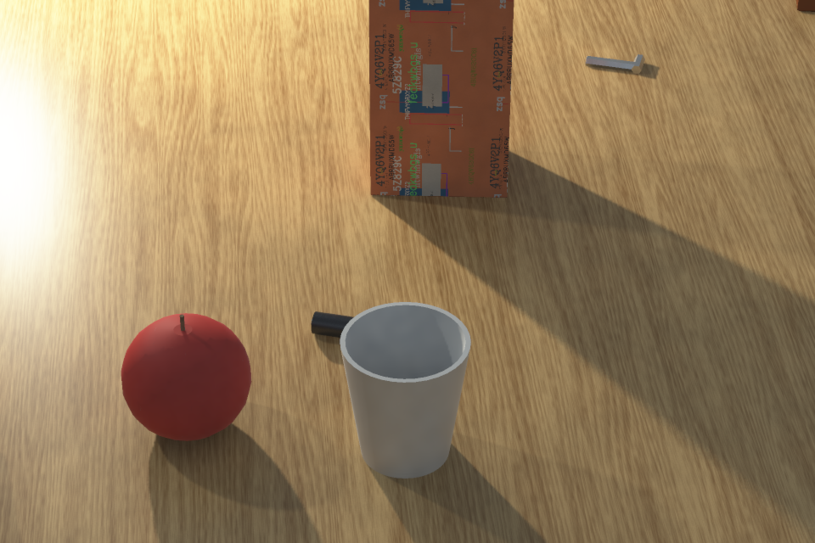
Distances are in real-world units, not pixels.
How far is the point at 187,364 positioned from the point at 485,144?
31.9 centimetres

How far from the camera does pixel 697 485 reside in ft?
4.12

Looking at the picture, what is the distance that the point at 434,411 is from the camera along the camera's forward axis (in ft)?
4.02

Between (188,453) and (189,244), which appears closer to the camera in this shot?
(188,453)

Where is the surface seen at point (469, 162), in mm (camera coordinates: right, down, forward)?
(42, -74, 1478)

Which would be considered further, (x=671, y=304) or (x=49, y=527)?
(x=671, y=304)

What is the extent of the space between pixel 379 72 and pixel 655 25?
0.33 metres

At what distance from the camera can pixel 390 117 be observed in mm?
1459

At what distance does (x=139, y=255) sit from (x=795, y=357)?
1.418 feet

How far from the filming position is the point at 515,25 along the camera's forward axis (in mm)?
1687

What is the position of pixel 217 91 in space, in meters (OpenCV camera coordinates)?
(-0.140, -0.133, 1.607)

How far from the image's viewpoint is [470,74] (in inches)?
56.57

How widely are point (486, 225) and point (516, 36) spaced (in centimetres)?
25.7

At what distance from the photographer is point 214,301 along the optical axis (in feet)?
4.59

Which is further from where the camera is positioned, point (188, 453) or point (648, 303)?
point (648, 303)

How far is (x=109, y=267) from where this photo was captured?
1428 millimetres

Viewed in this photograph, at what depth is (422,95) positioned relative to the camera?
1.45 meters

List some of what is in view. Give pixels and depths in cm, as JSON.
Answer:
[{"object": "cup", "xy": [405, 409], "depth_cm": 121.9}]
